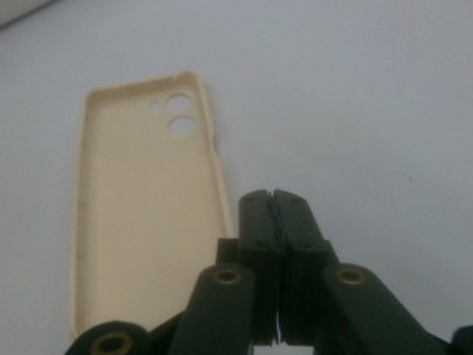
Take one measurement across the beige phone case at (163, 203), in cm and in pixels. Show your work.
Actual size: about 8.6 cm
Opposite edges: (76, 203), (229, 203)
Size in the image = 229 - 76 = 153 px
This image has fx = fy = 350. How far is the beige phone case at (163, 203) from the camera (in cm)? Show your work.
Distance = focal length * actual size / size in the image = 350 * 8.6 / 153 = 19.7 cm
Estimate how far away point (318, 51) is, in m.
0.255
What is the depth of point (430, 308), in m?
0.156
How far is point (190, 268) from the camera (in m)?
0.173
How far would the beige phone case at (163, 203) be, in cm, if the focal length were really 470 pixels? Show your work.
Distance = focal length * actual size / size in the image = 470 * 8.6 / 153 = 26.4 cm
